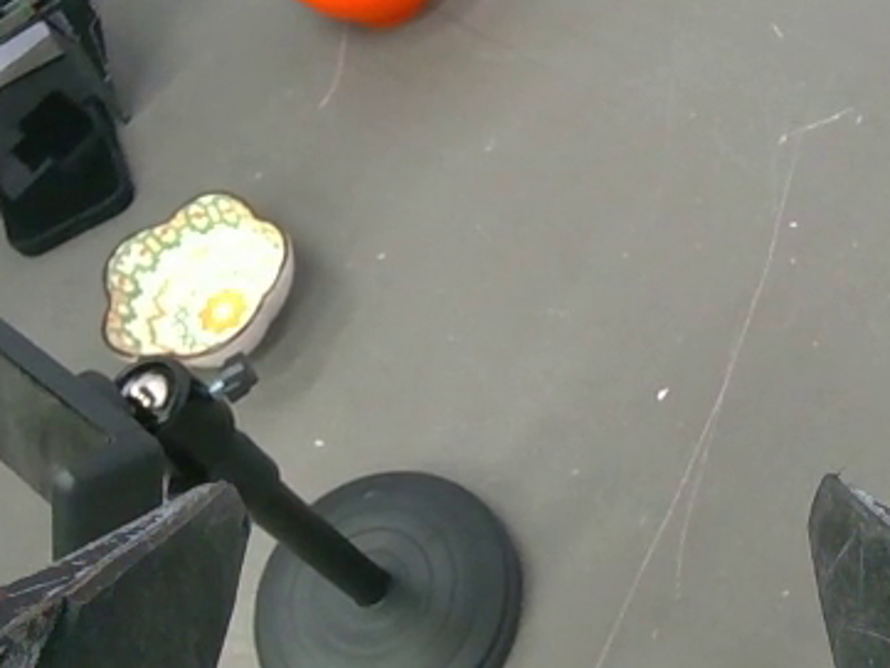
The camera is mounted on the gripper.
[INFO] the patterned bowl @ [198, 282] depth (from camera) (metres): 0.502
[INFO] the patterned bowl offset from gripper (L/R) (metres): left: 0.179
